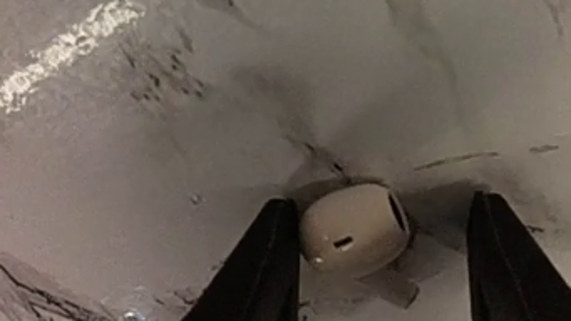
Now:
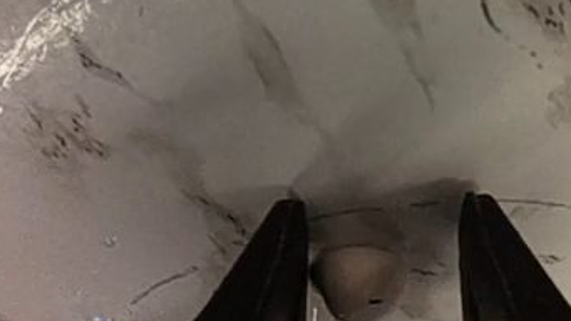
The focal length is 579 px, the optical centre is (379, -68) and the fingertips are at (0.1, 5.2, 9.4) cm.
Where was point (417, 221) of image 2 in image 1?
[533, 169]
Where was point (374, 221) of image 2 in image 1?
[489, 168]
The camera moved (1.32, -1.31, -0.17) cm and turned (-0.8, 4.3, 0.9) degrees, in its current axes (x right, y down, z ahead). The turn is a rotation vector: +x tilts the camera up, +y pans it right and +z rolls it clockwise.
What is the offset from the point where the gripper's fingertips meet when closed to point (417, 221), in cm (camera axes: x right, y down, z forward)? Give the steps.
In image 1: (533, 169)
Lens distortion: too large to triangulate
Depth ≈ 9.5 cm
Right of the camera ≈ 0.7 cm
Down from the camera ≈ 5.2 cm
Offset = (right, down, depth) - fingertips = (0.7, 5.2, 9.5) - (0.1, 5.2, 9.4) = (0.6, 0.0, 0.1) cm
If I closed now, would that point be between the fingertips? yes
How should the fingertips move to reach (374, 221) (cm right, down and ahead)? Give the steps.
In image 1: (489, 168)
Lens distortion: too large to triangulate
Depth ≈ 9.5 cm
Right of the camera ≈ -0.1 cm
Down from the camera ≈ 5.2 cm
Offset = (right, down, depth) - fingertips = (-0.1, 5.2, 9.5) - (0.1, 5.2, 9.4) = (-0.2, 0.0, 0.1) cm
If I closed now, would that point be between the fingertips? yes
